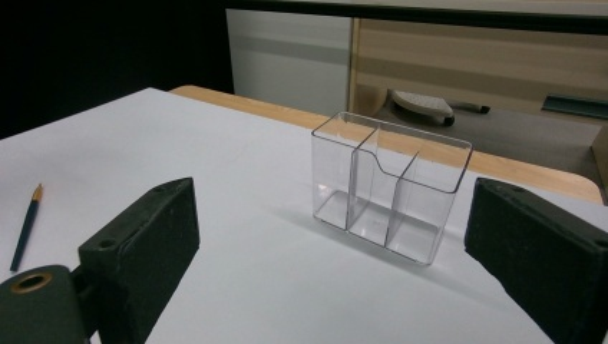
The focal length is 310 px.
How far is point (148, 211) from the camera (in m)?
0.073
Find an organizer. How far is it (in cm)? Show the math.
Position in the image: (362, 168)
Endpoints: (313, 156), (450, 205)
Span in the image = sqrt((450 - 313)**2 + (205 - 156)**2) = 145 px
Real span ~ 12.2 cm
Distance = focal length * real span / span in the image = 310 * 12.2 / 145 = 26.1 cm
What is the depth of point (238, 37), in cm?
171.3
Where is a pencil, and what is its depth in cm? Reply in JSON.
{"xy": [32, 209], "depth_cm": 34.5}
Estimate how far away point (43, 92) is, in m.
1.058
